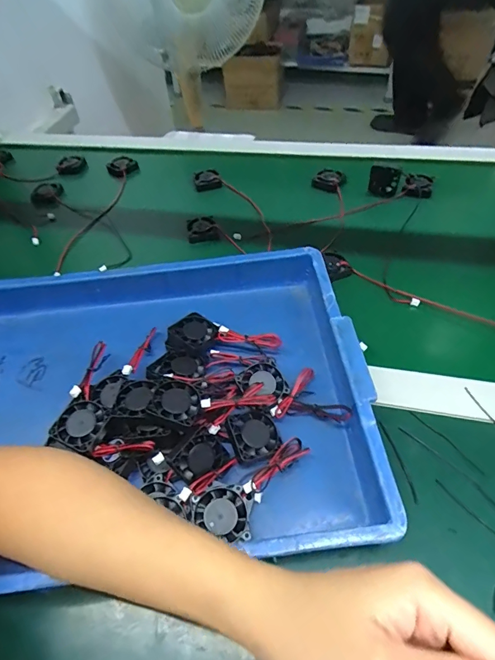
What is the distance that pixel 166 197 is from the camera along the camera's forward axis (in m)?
0.774

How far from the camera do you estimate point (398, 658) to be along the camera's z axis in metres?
0.159

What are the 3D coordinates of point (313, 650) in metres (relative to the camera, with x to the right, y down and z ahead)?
(0.027, 0.133, 0.171)

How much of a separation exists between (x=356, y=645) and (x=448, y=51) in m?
2.731

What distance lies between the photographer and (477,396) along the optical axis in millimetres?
373

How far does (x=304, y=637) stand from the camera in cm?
17.6

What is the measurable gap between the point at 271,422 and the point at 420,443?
0.126 m

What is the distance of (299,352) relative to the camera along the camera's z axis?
411 mm

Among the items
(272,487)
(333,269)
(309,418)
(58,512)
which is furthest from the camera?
(333,269)

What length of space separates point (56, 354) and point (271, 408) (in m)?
0.235

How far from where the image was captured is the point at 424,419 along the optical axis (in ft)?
1.191

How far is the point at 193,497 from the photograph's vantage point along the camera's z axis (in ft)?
0.999

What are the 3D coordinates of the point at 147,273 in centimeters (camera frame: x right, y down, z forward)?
(-10.6, -6.0, 43.8)

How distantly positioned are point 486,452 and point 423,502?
72 millimetres

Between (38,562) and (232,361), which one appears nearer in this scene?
(38,562)

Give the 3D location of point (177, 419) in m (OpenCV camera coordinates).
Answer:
(-0.055, 0.071, 0.328)

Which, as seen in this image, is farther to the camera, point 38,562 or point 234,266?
point 234,266

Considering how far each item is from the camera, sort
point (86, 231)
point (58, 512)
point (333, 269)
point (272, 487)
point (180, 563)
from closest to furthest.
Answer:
point (180, 563) → point (58, 512) → point (272, 487) → point (333, 269) → point (86, 231)

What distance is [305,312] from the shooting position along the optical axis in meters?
0.437

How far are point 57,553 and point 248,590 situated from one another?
0.126 meters

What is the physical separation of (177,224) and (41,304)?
0.755 feet

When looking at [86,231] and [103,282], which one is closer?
[103,282]

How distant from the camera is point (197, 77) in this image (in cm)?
139.7
